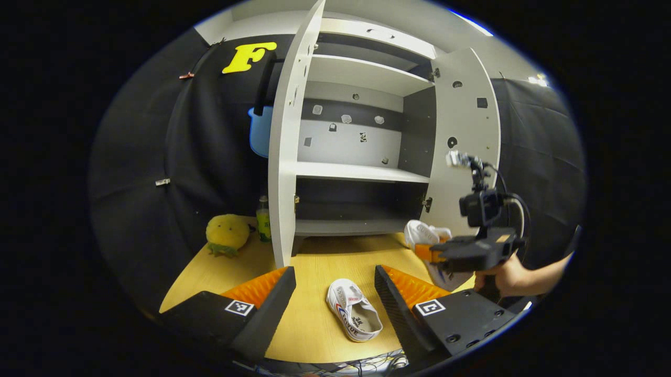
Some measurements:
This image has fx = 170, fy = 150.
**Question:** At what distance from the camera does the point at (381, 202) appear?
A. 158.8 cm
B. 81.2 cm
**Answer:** B

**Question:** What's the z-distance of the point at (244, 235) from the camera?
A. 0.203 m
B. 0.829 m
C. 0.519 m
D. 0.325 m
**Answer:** C

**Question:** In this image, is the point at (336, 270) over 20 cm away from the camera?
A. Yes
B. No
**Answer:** A

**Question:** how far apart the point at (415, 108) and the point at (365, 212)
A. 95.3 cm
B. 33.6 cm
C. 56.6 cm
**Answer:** C

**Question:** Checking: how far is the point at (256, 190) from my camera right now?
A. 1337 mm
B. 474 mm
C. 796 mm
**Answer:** C

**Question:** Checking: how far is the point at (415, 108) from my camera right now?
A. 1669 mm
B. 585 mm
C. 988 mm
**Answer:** B

